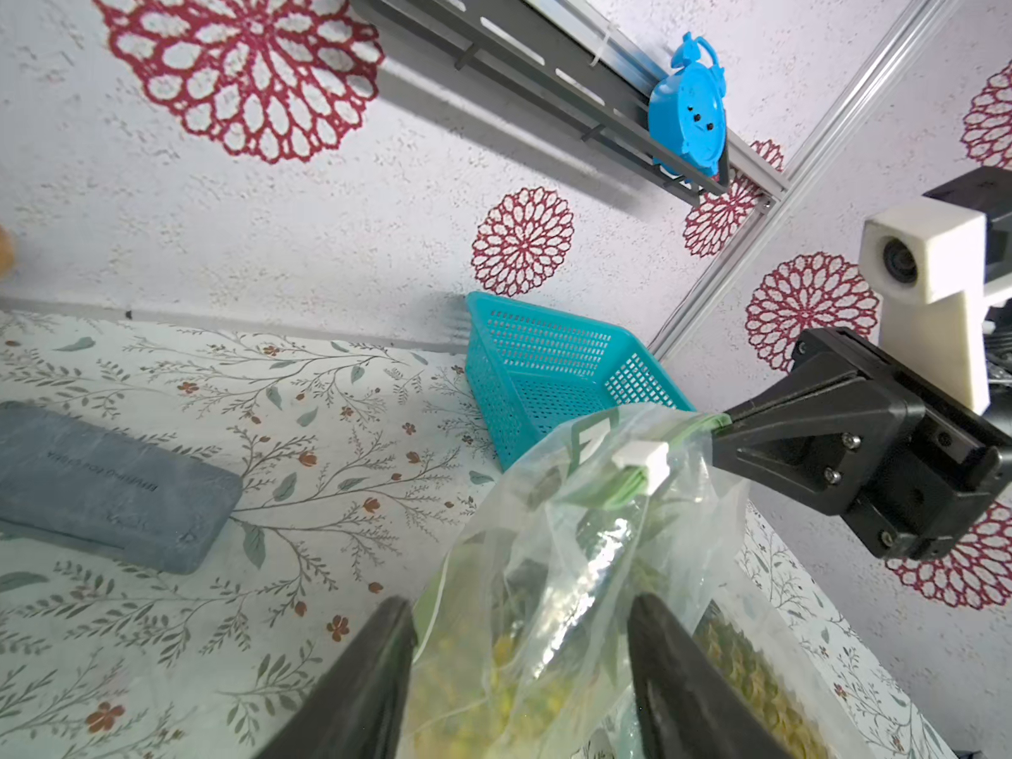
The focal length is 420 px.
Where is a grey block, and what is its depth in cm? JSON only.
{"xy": [84, 480], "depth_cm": 28.2}
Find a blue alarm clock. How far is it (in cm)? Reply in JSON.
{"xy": [686, 124], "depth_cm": 46.9}
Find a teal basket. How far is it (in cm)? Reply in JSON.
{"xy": [544, 368], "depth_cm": 70.2}
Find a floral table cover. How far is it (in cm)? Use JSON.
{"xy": [151, 624], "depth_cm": 27.4}
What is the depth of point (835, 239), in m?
0.742
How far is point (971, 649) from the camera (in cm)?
59.2
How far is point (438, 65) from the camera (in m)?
0.425
